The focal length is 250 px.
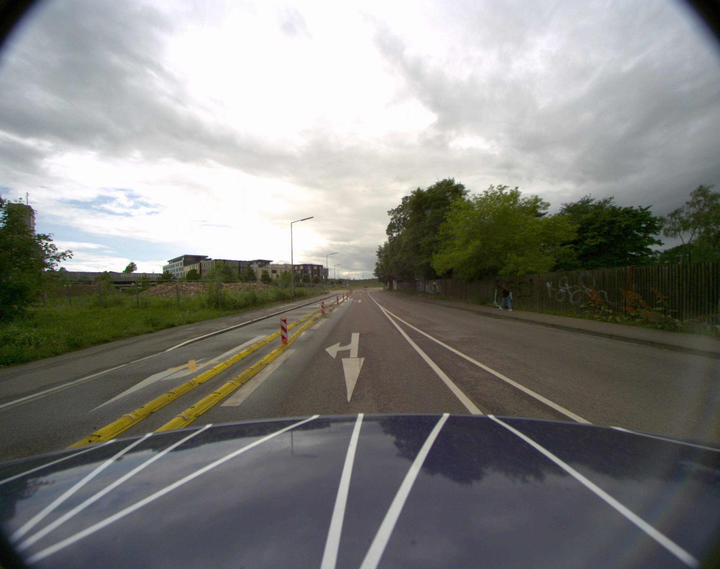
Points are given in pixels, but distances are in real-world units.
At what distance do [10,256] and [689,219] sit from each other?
85842 millimetres

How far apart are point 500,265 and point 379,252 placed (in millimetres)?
51398

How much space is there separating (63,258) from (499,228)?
23.0 metres

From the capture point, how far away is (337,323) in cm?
1123

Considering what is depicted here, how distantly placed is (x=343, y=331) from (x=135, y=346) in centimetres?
624

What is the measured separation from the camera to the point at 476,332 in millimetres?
9041

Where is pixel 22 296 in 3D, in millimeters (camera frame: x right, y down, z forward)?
(-13220, 376, 9853)

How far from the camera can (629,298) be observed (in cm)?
872

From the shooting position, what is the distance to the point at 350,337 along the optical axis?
8306mm

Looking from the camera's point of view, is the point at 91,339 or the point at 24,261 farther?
the point at 24,261

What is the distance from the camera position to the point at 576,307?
36.7 feet

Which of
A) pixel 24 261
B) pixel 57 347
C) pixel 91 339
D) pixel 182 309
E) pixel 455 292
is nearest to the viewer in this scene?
pixel 57 347

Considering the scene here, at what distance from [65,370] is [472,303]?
20537 millimetres

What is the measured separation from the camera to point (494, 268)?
56.4ft

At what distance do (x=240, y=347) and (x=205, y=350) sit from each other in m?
0.88

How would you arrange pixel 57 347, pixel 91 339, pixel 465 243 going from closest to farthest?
1. pixel 57 347
2. pixel 91 339
3. pixel 465 243

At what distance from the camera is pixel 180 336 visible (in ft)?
28.3

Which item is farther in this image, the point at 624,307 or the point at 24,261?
the point at 24,261

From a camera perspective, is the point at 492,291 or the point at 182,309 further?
the point at 492,291

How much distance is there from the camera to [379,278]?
71.2 m

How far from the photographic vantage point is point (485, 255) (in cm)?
1828

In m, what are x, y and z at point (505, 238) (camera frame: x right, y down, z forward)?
(9.57, -3.24, 16.77)

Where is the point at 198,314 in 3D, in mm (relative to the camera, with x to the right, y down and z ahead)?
(-8418, 1391, 13041)
